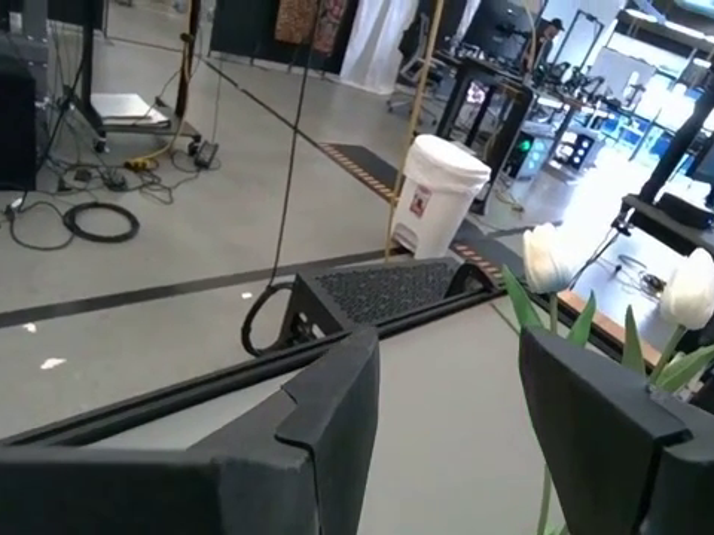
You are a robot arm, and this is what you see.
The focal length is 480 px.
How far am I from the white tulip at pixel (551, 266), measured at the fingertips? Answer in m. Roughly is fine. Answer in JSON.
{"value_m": 0.22}
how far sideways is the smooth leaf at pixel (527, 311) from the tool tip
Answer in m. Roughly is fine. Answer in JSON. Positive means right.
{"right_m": 0.07}
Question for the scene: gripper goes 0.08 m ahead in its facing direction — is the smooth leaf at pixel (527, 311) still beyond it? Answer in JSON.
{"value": true}
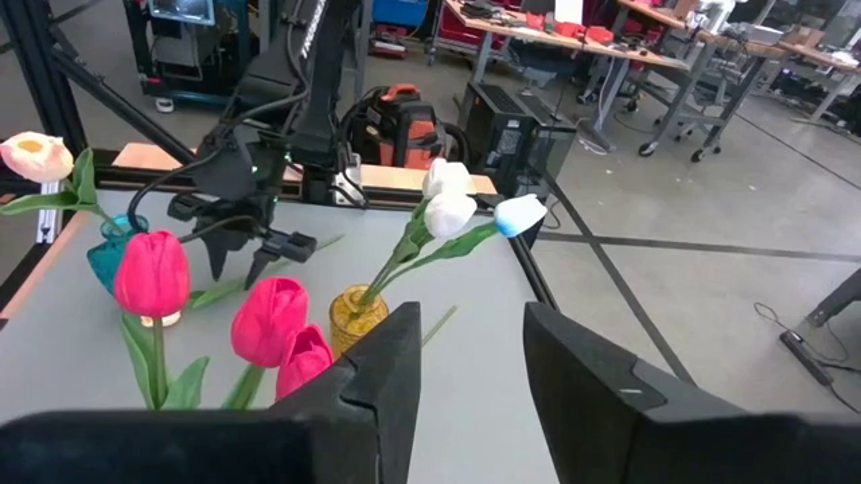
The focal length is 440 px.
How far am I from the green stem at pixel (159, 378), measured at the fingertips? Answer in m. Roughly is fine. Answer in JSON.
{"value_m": 0.22}
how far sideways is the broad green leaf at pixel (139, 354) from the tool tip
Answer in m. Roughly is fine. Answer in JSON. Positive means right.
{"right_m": -0.17}
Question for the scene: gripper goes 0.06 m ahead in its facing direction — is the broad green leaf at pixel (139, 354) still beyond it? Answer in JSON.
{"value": true}
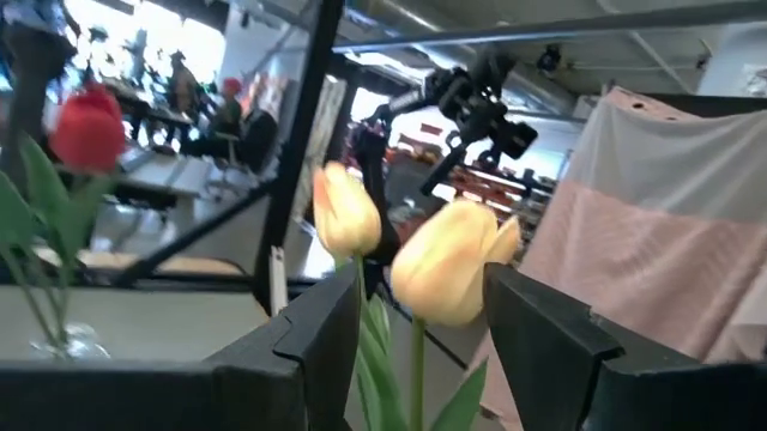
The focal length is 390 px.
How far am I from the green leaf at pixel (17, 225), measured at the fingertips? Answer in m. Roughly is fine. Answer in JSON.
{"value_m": 0.31}
